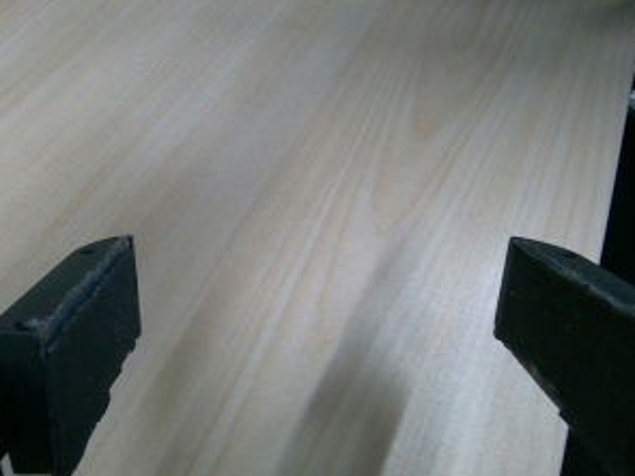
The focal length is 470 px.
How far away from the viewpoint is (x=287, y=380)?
0.12m

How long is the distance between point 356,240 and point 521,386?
0.06 meters

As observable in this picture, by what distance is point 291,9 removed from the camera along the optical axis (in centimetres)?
18.1

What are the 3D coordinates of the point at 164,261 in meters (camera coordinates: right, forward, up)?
(-0.043, 0.128, -0.007)

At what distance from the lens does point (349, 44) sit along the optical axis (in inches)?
7.06

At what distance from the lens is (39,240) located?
12.3cm

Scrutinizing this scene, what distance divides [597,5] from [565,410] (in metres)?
0.21

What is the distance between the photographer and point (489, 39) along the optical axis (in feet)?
0.65

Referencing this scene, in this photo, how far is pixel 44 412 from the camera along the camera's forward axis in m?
0.06

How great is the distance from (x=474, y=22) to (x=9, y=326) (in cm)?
20.4

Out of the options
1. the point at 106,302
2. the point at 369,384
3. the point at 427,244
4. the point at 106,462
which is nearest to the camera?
the point at 106,302

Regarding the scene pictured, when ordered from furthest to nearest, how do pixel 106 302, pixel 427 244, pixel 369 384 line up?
pixel 427 244 → pixel 369 384 → pixel 106 302

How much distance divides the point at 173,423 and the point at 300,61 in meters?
0.13

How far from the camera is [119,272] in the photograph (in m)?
0.08

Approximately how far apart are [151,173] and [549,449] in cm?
13.6

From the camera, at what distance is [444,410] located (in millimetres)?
128

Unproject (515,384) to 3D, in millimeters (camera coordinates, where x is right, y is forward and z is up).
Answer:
(55, 135, -41)

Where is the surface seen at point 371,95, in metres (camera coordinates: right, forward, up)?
(0.019, 0.170, 0.051)

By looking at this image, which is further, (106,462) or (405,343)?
(405,343)

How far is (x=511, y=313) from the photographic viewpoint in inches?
3.76

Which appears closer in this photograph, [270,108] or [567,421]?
[567,421]

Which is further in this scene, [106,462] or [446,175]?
[446,175]

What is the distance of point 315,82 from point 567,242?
0.10 meters
